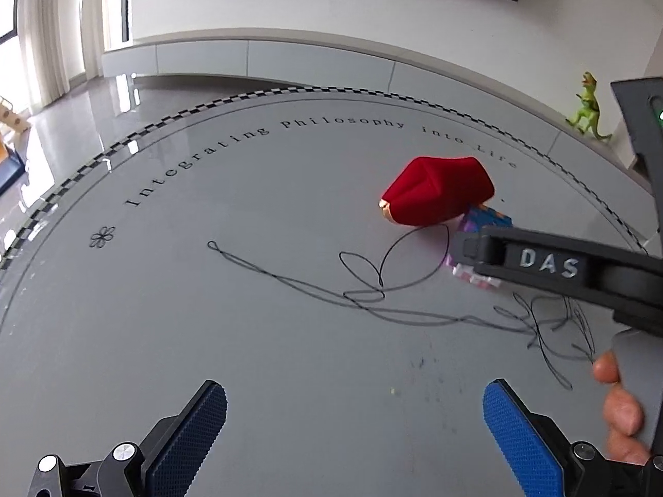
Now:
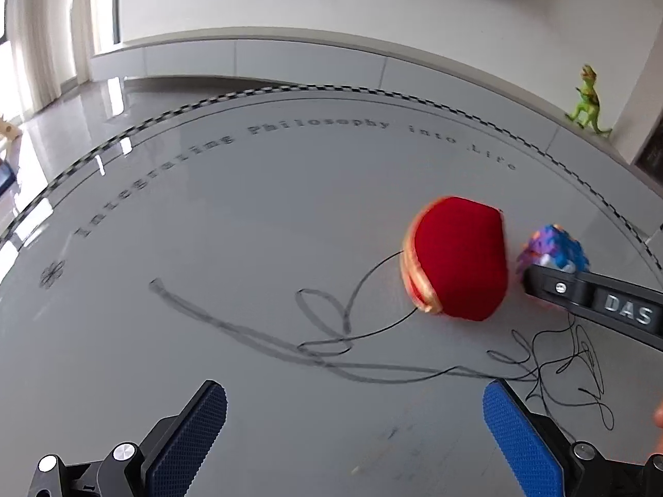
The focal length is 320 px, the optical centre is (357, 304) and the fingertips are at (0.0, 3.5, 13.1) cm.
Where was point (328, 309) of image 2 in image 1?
[365, 267]
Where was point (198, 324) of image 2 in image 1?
[253, 276]
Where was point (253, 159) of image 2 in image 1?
[276, 153]
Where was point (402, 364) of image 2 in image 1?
[426, 311]
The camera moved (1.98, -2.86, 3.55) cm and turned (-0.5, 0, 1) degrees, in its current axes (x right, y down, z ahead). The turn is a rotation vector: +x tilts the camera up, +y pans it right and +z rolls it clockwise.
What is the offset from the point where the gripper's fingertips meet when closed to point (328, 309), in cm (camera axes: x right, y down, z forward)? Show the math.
Match in image 1: (365, 267)
Lens distortion: small
Corrected for the turn = (365, 267) rotated by (0.5, 0, -1) degrees = (364, 264)
Shift in y = 264 - 309 = -45 px
Pixels from centre = 264 - 304 = -40 px
Depth = (focal length × move down - pixels from centre × move ahead) / shift = (320 × (-2.86) - (-40) × 3.55) / (-45) = (-915.2 - (-142)) / (-45) = -773.2 / (-45) = 17.2 cm
Right of the camera = (x - centre x) × depth / focal length = (328 - 357) × 17.2 / 320 = -1.6 cm
Down from the camera = (y - centre y) × depth / focal length = (309 - 304) × 17.2 / 320 = 0.3 cm
From the fingertips = (right, down, depth) - fingertips = (-1.6, 0.3, 17.2) - (0.0, 3.5, 13.1) = (-1.6, -3.2, 4.1) cm
Is that point where the fingertips would close? no
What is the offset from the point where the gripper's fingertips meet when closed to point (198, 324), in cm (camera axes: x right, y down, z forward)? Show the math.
Match in image 1: (253, 276)
Lens distortion: too large to triangulate
Depth ≈ 15.2 cm
Right of the camera ≈ -8.3 cm
Down from the camera ≈ 1.1 cm
From the fingertips = (right, down, depth) - fingertips = (-8.3, 1.1, 15.2) - (0.0, 3.5, 13.1) = (-8.3, -2.4, 2.1) cm
Is that point where the fingertips would close? no
